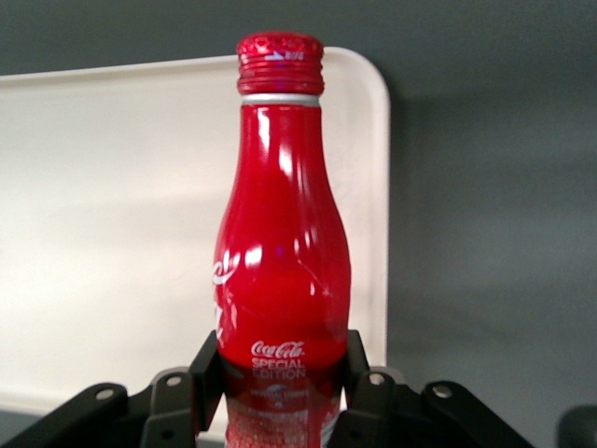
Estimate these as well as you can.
What's the minimum gripper opening that fits around the red cap?
a. 0.025 m b. 0.013 m
a
i need the depth for the red cap
a. 0.232 m b. 0.506 m c. 1.102 m d. 0.107 m
d
